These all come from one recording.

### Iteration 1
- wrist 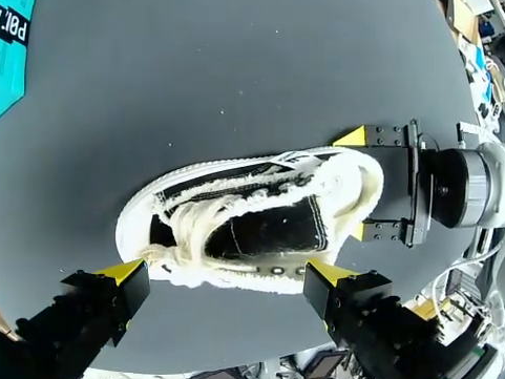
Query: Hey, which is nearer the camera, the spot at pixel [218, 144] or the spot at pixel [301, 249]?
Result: That would be the spot at pixel [301, 249].
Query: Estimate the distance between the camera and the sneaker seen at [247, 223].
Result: About 14.5 centimetres.

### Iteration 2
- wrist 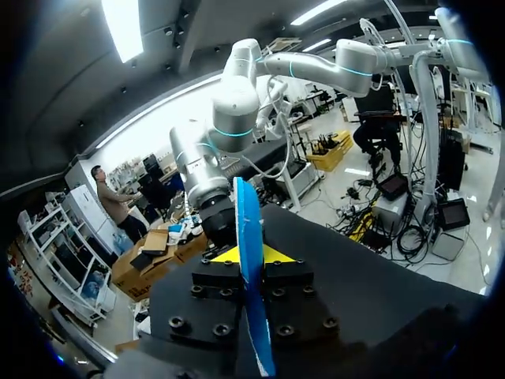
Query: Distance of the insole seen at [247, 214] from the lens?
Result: It's 9.2 centimetres away.
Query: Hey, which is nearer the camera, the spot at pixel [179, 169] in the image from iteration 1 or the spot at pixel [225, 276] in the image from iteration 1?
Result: Going with the spot at pixel [225, 276] in the image from iteration 1.

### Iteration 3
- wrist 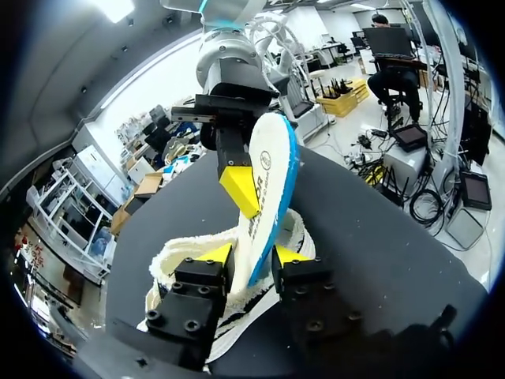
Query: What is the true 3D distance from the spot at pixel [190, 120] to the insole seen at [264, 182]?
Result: Roughly 9.3 centimetres.
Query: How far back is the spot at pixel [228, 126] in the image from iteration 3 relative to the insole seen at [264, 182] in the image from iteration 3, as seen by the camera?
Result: I'd say 3.6 centimetres.
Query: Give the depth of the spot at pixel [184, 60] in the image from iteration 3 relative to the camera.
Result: 317.2 centimetres.

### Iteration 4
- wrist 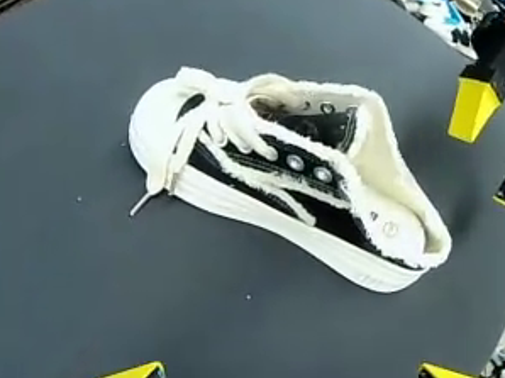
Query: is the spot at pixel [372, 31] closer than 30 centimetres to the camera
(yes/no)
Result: no
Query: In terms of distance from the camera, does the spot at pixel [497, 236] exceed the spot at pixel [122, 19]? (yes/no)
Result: no
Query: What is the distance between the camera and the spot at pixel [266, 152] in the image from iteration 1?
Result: I'd estimate 21.9 centimetres.
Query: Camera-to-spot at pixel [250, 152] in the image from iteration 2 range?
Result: About 163.2 centimetres.
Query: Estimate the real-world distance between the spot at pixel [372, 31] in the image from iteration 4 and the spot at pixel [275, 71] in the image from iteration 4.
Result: That's roughly 21.7 centimetres.
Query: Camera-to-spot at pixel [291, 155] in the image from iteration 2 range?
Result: I'd say 204.9 centimetres.
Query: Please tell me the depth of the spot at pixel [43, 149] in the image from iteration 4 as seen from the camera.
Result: The spot at pixel [43, 149] in the image from iteration 4 sits about 27.0 centimetres away.
